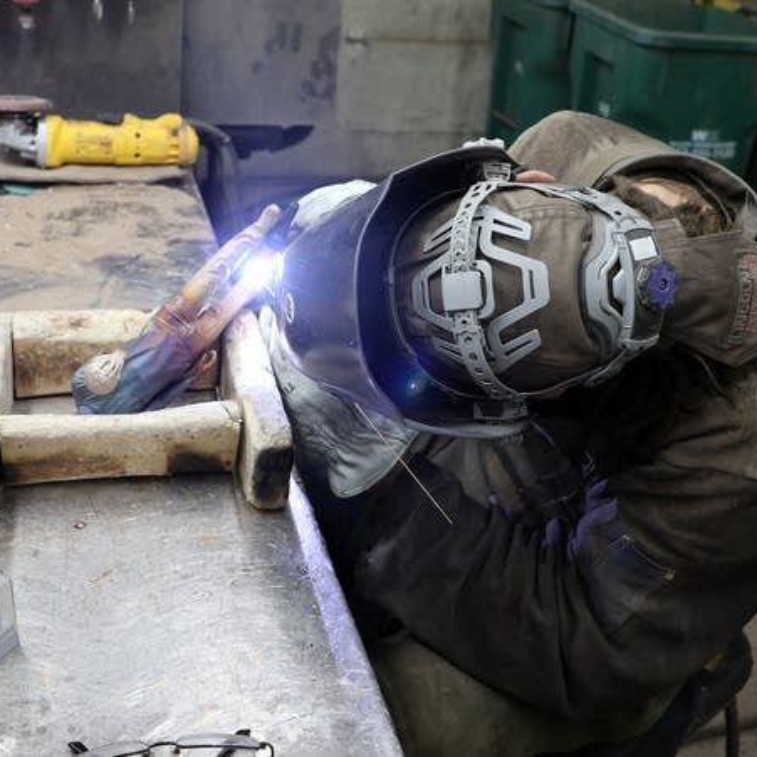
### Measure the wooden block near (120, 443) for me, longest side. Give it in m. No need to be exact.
0.2 metres

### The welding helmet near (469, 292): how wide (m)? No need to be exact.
0.2 metres

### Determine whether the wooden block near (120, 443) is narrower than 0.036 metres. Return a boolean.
False

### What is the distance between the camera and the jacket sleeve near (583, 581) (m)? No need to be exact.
1.4 metres

